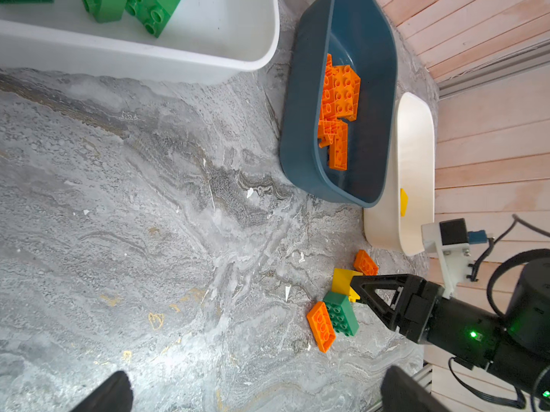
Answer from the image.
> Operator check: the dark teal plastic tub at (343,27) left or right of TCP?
right
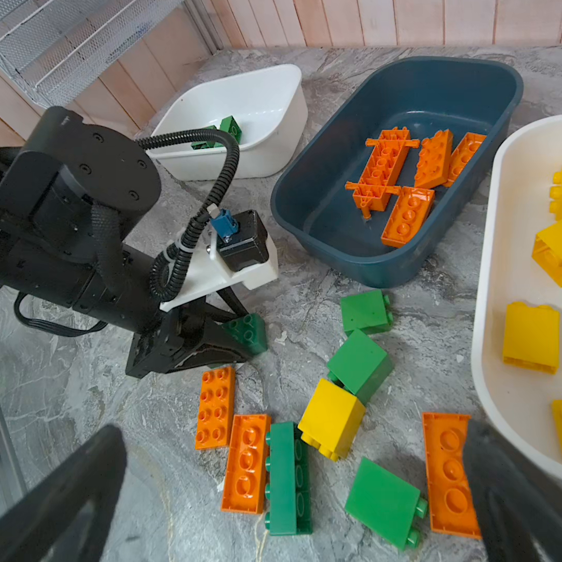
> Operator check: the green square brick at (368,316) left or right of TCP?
right
